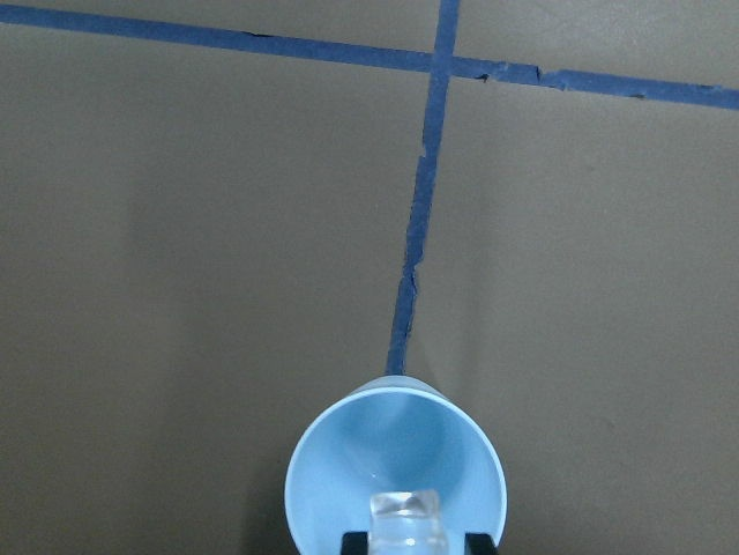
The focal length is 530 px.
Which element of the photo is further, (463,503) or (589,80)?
(589,80)

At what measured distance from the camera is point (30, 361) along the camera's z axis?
28.0 centimetres

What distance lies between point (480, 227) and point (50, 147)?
228 mm

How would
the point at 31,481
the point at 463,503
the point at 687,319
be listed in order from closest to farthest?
the point at 463,503
the point at 687,319
the point at 31,481

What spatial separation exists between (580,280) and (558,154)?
0.063 meters

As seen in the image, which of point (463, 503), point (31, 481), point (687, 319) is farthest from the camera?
point (31, 481)

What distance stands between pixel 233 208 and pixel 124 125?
7.3 cm

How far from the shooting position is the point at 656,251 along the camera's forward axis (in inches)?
10.25

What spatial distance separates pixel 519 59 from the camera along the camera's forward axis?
265 millimetres

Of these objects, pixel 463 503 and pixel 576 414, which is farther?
pixel 576 414

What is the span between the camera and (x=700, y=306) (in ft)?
0.849

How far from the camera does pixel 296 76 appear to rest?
0.894ft

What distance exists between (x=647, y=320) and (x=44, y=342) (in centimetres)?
30.7

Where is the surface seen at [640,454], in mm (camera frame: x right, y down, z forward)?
(131, 87, 260)

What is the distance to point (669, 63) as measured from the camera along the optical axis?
261mm

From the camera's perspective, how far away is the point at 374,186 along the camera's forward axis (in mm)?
270

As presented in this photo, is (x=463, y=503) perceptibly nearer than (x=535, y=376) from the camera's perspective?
Yes

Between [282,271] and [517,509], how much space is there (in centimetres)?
16.7

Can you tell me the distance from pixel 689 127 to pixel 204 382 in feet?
0.894

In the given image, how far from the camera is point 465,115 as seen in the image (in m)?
0.267

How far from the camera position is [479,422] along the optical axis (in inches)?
10.45

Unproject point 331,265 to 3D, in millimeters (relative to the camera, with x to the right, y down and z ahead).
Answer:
(-20, -5, 271)

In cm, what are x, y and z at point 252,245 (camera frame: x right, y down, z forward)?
(-6.1, -1.5, 27.3)
